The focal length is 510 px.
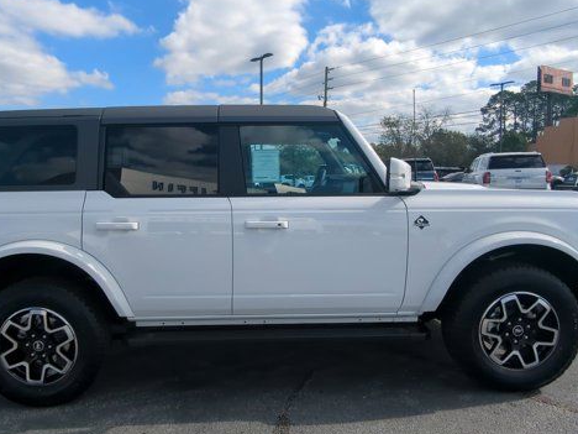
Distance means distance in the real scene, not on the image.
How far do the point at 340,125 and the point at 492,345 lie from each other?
185 centimetres

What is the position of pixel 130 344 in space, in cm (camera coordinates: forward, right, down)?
(345, -108, 87)

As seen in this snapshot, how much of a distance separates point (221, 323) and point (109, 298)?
2.55 ft

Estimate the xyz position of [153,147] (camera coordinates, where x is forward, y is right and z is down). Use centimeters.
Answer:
(355, -95, -49)

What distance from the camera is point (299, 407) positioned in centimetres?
343

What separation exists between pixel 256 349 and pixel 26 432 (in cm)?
197

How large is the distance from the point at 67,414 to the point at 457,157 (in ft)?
234

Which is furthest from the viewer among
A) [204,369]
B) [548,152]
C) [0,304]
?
[548,152]

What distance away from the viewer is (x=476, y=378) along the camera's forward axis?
362cm

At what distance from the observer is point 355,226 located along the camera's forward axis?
136 inches

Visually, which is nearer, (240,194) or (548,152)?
(240,194)

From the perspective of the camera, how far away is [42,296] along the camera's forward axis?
131 inches

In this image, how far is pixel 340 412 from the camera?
11.0 ft

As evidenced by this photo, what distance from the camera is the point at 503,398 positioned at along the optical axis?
11.7 ft

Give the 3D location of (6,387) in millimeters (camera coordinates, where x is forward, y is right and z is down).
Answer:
(3348, -1888, 1140)

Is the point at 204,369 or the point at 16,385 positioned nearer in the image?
the point at 16,385

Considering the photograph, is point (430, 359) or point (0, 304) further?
point (430, 359)

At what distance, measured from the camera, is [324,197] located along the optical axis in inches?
139

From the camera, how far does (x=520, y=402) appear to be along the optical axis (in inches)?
138

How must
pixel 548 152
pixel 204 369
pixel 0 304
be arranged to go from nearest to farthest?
pixel 0 304 < pixel 204 369 < pixel 548 152

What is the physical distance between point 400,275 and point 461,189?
80 centimetres

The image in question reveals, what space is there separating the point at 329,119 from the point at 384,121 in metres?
65.1

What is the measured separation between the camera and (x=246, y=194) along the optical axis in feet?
11.5
